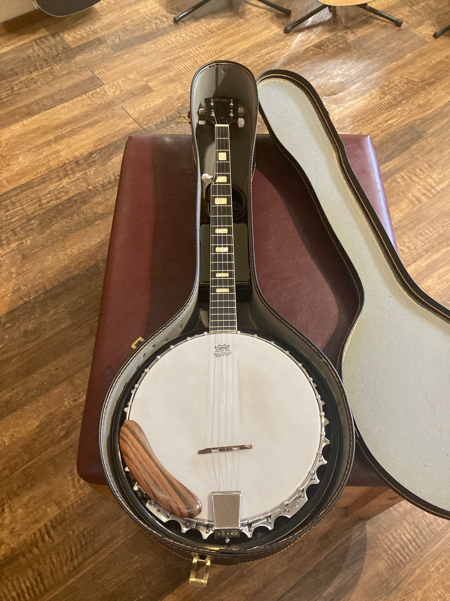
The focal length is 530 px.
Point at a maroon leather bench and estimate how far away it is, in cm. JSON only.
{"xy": [170, 279], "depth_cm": 105.0}
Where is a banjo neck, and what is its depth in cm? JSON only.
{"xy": [222, 241], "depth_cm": 97.4}
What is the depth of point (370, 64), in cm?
189.5
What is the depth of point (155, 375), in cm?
86.0
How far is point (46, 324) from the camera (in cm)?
136.9
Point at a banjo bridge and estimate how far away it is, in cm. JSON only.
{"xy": [224, 449], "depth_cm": 80.1}
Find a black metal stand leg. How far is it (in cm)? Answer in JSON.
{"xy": [304, 18], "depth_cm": 198.2}
